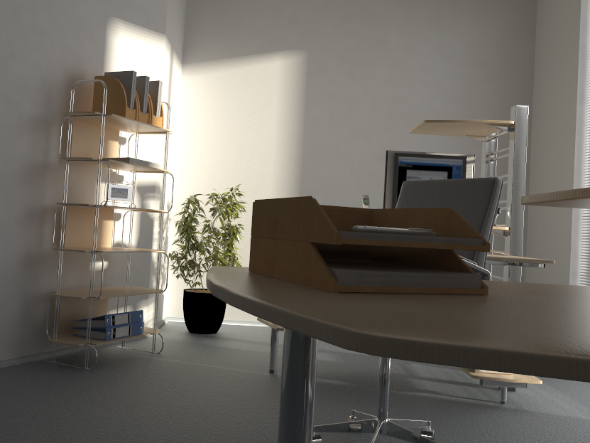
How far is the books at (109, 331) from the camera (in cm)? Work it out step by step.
Endpoints: (75, 335), (143, 329)
True size ≈ 39.7 cm
Size in the image = √((143 - 75)² + (335 - 329)²) = 68 px
Focal length ≈ 630 px
Distance from the camera = focal length × true size / size in the image = 630 × 39.7 / 68 = 367.8 cm
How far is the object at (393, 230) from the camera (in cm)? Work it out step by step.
Endpoints: (351, 228), (436, 233)
True size ≈ 11.1 cm
Size in the image = √((436 - 351)² + (233 - 228)²) = 85 px
Distance from the camera = focal length × true size / size in the image = 630 × 11.1 / 85 = 82.3 cm
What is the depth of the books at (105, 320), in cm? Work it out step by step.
Endpoints: (76, 324), (143, 316)
True size ≈ 39.3 cm
Size in the image = √((143 - 76)² + (324 - 316)²) = 67 px
Distance from the camera = focal length × true size / size in the image = 630 × 39.3 / 67 = 369.5 cm
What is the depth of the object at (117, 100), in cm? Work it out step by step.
Endpoints: (92, 109), (135, 109)
True size ≈ 25.4 cm
Size in the image = 135 - 92 = 43 px
Distance from the camera = focal length × true size / size in the image = 630 × 25.4 / 43 = 372.1 cm
